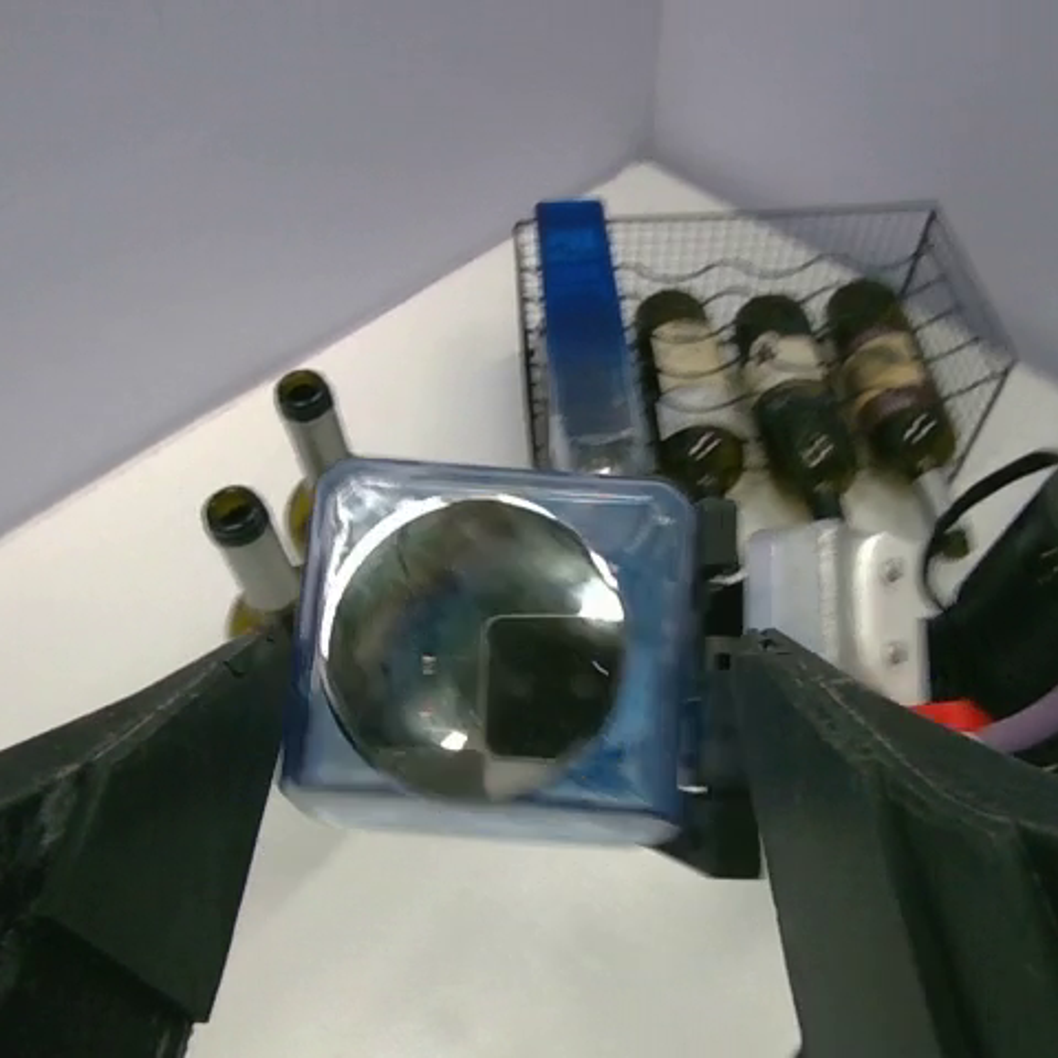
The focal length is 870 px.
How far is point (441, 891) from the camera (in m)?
0.570
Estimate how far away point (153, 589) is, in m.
0.710
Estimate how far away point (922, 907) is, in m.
0.080
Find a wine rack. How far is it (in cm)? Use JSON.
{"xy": [730, 258], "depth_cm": 94.1}
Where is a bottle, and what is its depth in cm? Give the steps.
Location: (887, 386)
Edge pixels: (853, 418), (932, 386)
Size in the image = sqrt((932 - 853)**2 + (418 - 386)**2) = 85 px
Actual size ~ 6.8 cm
Depth = focal length * actual size / size in the image = 870 * 6.8 / 85 = 69.6 cm
